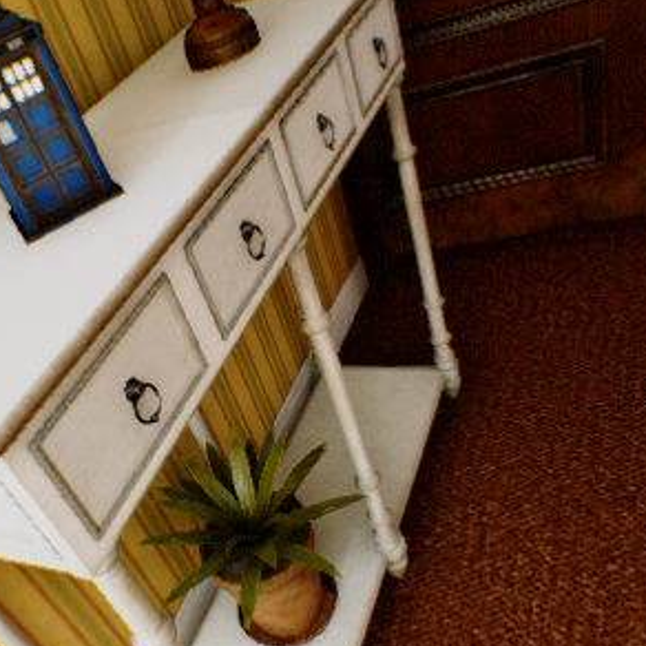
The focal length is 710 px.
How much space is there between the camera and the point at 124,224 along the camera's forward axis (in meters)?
1.01

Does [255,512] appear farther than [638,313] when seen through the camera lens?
No

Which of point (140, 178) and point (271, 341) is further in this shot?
point (271, 341)

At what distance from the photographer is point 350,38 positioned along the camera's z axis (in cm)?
161

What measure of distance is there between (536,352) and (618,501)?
701mm

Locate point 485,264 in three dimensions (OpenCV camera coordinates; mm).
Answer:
(656, -223, 3170)

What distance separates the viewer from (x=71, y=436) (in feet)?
2.58

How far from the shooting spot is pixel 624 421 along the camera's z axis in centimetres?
229

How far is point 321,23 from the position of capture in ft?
5.09

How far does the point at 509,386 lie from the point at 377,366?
51 cm

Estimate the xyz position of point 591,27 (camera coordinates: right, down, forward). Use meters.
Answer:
(0.90, -1.00, 2.78)

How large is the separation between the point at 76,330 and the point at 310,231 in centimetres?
198

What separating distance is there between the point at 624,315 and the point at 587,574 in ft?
3.59

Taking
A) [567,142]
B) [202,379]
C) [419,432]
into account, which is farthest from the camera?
[567,142]

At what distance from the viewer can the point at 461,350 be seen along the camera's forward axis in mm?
2751

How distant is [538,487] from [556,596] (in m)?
0.37

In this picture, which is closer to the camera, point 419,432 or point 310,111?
point 310,111

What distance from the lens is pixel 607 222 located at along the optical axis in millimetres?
3181

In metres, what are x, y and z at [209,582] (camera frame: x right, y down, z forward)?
(-0.34, 0.78, 2.01)

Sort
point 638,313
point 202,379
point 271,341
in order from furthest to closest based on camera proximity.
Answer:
point 638,313 → point 271,341 → point 202,379

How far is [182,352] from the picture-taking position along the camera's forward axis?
3.29ft

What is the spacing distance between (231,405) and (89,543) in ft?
4.48

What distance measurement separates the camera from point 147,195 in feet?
3.53
